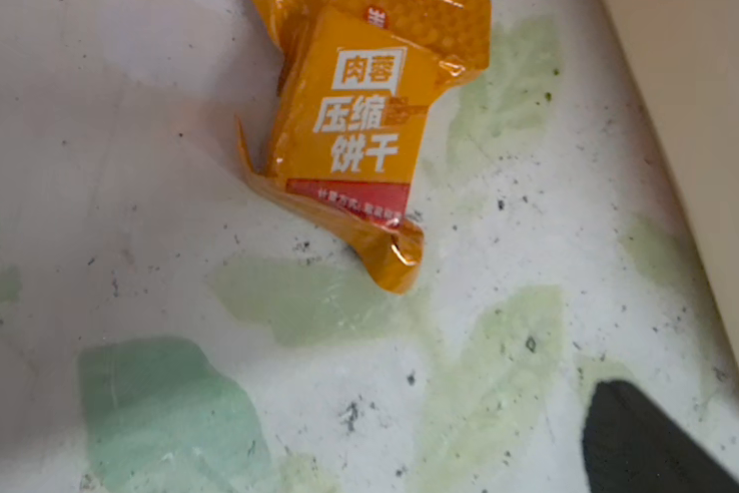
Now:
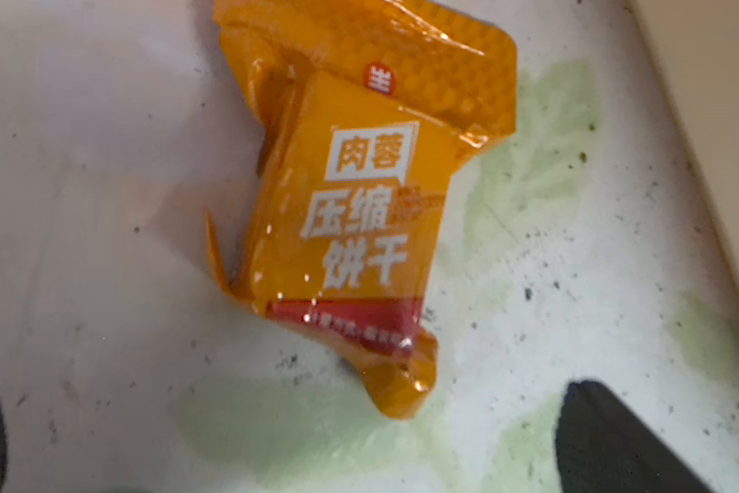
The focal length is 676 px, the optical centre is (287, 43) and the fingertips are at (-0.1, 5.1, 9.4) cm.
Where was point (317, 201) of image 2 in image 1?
[326, 104]
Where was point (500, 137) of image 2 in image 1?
[476, 70]
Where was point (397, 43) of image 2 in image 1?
out of view
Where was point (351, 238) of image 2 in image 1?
[353, 134]
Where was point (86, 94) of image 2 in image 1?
[141, 26]
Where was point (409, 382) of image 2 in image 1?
[399, 257]
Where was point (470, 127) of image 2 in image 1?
[449, 56]
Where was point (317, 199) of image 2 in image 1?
[326, 103]
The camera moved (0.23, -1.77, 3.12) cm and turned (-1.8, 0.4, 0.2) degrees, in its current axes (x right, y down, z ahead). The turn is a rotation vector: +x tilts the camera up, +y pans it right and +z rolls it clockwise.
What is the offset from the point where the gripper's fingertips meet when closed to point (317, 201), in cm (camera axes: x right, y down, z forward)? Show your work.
In image 1: (326, 104)
Lens distortion: small
Corrected for the turn = (326, 104) rotated by (1.8, -0.4, -0.2) degrees = (321, 82)
Shift in y = 82 - 201 = -119 px
Pixels from centre = 82 - 43 = 39 px
Depth = (focal length * move down - pixels from centre * move ahead) / shift = (676 * (-1.77) - 39 * 3.12) / (-119) = (-1196.52 - 121.68) / (-119) = -1318.2 / (-119) = 11.1 cm
Right of the camera ~ 0.5 cm
Down from the camera ~ 2.4 cm
From the fingertips = (right, down, depth) - fingertips = (0.5, 2.4, 11.1) - (-0.1, 5.1, 9.4) = (0.6, -2.7, 1.7) cm
Would closing now pinch that exact spot? no
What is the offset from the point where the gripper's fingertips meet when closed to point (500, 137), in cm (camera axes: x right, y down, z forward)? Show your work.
In image 1: (476, 70)
Lens distortion: small
Corrected for the turn = (476, 70) rotated by (1.8, -0.4, -0.2) degrees = (471, 48)
Shift in y = 48 - 137 = -89 px
Pixels from centre = 48 - 43 = 5 px
Depth = (focal length * move down - pixels from centre * move ahead) / shift = (676 * (-1.77) - 5 * 3.12) / (-89) = (-1196.52 - 15.6) / (-89) = -1212.12 / (-89) = 13.6 cm
Right of the camera = (x - centre x) * depth / focal length = (500 - 287) * 13.6 / 676 = 4.3 cm
Down from the camera = (y - centre y) * depth / focal length = (137 - 43) * 13.6 / 676 = 1.9 cm
From the fingertips = (right, down, depth) - fingertips = (4.3, 1.9, 13.6) - (-0.1, 5.1, 9.4) = (4.4, -3.2, 4.2) cm
Would closing now pinch that exact spot? no
